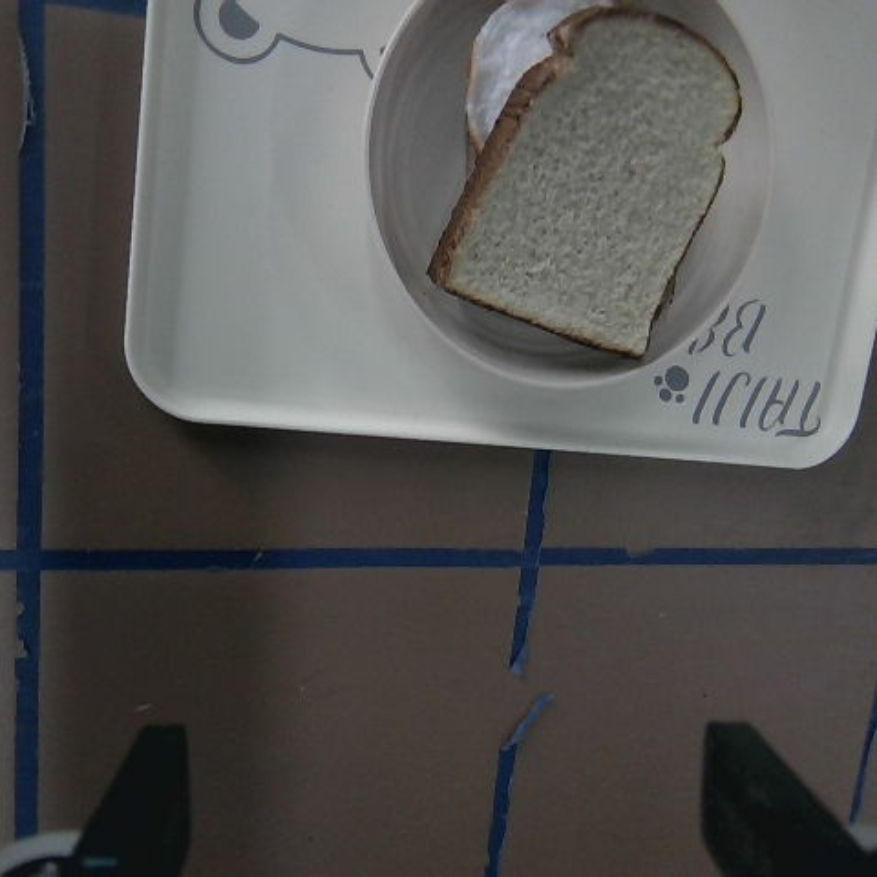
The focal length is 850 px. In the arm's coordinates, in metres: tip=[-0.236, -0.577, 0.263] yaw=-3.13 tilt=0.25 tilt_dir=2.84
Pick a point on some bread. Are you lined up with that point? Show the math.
Bread: pixel (592, 183)
Spot straight below the gripper: (268, 463)
Gap right in the image ~ 0.113 m
Gap up in the image ~ 0.124 m
Image right, in the arm's axes = (cos(yaw), sin(yaw)) = (cos(-3.13), sin(-3.13)) = (-1.000, -0.012)
Image up, in the arm's axes = (-sin(yaw), cos(yaw)) = (0.012, -1.000)
Move = gap right * image right + gap up * image up = 0.113 * (-1.000, -0.012) + 0.124 * (0.012, -1.000) = (-0.112, -0.125) m
Target = tip + move = (-0.236, -0.577) + (-0.112, -0.125) = (-0.348, -0.702) m
Length of the move = sqrt((-0.112)**2 + (-0.125)**2) = 0.168 m
Lined up (within 0.02 m)? 0.168 >= 0.02, so no
